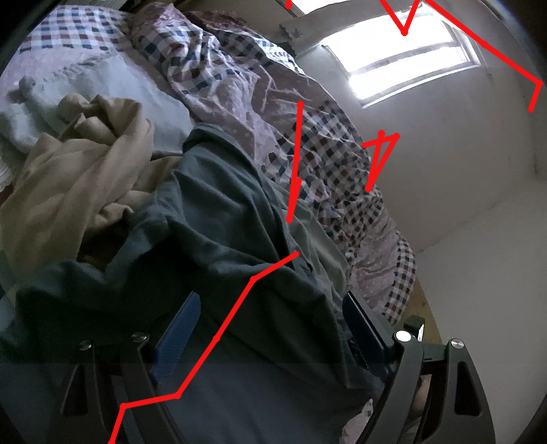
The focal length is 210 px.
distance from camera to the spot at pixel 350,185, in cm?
74.5 cm.
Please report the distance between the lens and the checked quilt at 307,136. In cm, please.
57.9 cm.
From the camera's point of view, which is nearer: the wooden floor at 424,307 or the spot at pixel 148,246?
The spot at pixel 148,246.
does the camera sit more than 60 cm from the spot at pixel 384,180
Yes.
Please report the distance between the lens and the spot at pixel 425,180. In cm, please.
107.3 cm.
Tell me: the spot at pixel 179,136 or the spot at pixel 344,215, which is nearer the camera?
The spot at pixel 179,136.
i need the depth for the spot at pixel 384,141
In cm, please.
100.1 cm.
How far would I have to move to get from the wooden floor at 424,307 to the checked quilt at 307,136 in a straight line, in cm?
122.6 cm.
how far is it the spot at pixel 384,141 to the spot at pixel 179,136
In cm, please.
115.4 cm.
